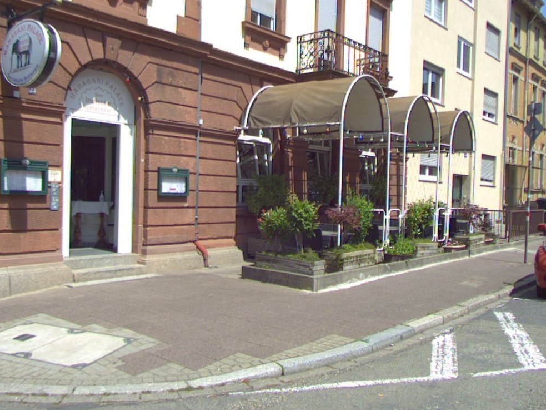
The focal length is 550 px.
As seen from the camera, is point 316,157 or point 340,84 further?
point 316,157

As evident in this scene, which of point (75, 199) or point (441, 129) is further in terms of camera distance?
point (441, 129)

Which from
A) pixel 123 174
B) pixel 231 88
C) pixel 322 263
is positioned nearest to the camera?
pixel 322 263

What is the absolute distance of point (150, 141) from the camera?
31.3 ft

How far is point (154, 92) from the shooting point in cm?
958

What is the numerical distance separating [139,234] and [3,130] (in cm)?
301

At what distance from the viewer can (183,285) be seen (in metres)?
8.43

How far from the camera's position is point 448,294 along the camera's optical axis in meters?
8.61

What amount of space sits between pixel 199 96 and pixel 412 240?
17.1ft

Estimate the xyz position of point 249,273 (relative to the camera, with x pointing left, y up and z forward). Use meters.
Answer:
(0.42, -1.12, 9.35)

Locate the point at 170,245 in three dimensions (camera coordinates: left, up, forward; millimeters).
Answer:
(1886, -716, 10008)

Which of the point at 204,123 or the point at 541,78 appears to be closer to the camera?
the point at 204,123

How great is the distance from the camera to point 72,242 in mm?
10296

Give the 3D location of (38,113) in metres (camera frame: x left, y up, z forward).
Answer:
(3.48, 1.30, 7.86)

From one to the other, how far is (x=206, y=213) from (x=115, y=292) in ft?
11.7

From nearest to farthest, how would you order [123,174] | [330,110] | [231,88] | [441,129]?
[123,174] → [330,110] → [231,88] → [441,129]

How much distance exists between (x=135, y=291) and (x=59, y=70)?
3411mm

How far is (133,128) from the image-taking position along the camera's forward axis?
960cm

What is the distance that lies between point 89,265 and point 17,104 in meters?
2.69

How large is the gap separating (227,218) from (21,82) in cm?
540

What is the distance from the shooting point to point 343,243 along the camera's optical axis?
1005 cm

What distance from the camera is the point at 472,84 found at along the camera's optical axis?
23405 millimetres

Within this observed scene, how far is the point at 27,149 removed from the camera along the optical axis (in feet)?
25.4
